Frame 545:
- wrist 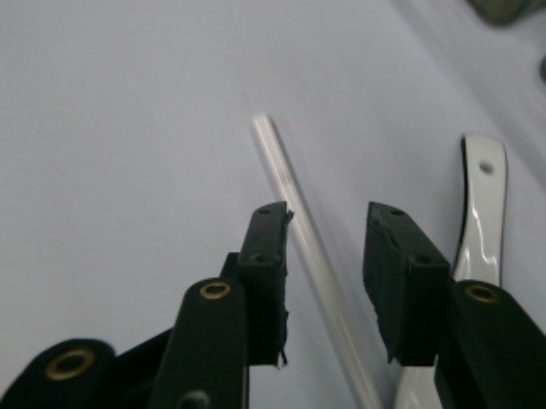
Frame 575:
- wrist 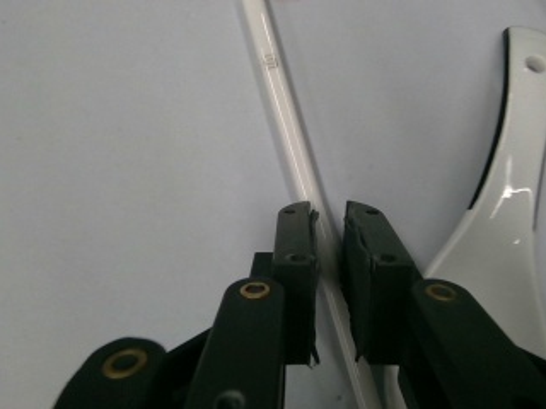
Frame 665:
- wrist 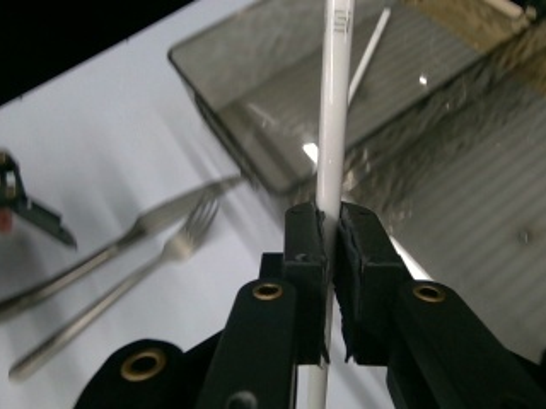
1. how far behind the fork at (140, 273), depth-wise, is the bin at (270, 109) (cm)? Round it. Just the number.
5
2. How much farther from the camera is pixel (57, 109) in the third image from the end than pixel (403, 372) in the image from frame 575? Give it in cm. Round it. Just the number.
11
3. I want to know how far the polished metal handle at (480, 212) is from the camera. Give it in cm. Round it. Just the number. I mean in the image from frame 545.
14
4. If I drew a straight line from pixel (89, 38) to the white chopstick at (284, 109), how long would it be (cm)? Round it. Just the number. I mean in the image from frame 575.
7
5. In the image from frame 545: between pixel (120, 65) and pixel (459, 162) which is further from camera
pixel (120, 65)
